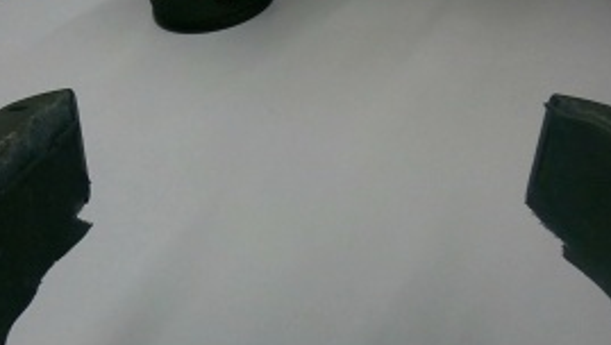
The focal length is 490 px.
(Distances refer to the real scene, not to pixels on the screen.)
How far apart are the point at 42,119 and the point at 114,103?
18.6 cm

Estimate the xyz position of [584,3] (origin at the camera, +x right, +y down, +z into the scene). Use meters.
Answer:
(0.153, -0.093, 0.273)

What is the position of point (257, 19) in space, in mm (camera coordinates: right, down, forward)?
(-30, -97, 303)

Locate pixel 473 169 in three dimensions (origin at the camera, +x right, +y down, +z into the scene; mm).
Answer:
(64, -2, 194)

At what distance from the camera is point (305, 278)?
16.7 centimetres

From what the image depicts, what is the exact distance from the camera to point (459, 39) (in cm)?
26.0

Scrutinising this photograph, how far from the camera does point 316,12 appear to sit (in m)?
0.30

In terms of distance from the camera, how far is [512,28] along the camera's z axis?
26.3 cm

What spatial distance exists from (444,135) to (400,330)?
9.1cm

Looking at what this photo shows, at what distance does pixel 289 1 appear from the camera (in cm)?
31.7

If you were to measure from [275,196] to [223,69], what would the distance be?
0.10 metres

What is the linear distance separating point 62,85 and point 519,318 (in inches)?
10.07

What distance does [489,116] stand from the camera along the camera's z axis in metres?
0.21

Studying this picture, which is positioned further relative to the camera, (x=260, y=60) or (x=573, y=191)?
(x=260, y=60)

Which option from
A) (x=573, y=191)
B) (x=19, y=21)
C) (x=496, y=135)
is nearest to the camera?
(x=573, y=191)

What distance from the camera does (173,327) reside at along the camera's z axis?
0.16 m

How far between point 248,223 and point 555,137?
0.398 feet

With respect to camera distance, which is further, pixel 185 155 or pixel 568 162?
pixel 185 155

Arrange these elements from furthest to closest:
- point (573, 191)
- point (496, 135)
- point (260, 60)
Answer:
point (260, 60) → point (496, 135) → point (573, 191)

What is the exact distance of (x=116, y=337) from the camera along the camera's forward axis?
0.520ft

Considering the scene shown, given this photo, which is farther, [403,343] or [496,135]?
[496,135]

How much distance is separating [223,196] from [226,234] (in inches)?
0.80

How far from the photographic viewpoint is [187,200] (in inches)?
7.82
